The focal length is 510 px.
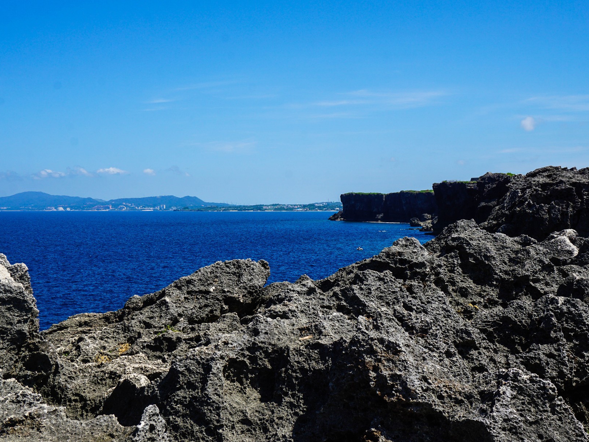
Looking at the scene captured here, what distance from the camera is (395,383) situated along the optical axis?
6.73 metres

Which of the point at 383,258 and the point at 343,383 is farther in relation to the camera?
the point at 383,258

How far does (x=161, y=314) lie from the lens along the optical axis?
538 inches

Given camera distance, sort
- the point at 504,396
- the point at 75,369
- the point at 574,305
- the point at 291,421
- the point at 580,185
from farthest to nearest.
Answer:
the point at 580,185 > the point at 75,369 > the point at 574,305 > the point at 291,421 > the point at 504,396

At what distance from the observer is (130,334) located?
43.2ft

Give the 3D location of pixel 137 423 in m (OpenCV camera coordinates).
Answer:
(-2.34, 3.01, 7.48)

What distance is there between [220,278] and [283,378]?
7327 millimetres

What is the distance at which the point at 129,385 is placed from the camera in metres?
8.79

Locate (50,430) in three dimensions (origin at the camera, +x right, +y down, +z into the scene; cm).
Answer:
(-328, 281, 669)

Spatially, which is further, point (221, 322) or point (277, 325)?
point (221, 322)

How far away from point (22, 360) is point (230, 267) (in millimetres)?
6363

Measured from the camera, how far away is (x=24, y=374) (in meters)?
9.60

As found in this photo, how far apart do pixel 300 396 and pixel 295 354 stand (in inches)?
25.7

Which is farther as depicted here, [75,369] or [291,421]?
[75,369]

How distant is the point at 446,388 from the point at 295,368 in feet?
7.21

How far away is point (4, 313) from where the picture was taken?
32.7 feet

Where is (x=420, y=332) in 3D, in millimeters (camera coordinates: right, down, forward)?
(2020, 1799, 8305)

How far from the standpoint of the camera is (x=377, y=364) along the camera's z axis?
684 cm

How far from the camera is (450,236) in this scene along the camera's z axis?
13.3m

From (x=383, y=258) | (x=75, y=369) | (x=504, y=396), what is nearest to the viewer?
(x=504, y=396)

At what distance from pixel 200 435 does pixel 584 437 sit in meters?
4.84

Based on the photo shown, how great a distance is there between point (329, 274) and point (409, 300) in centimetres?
4130

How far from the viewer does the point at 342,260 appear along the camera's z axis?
2515 inches
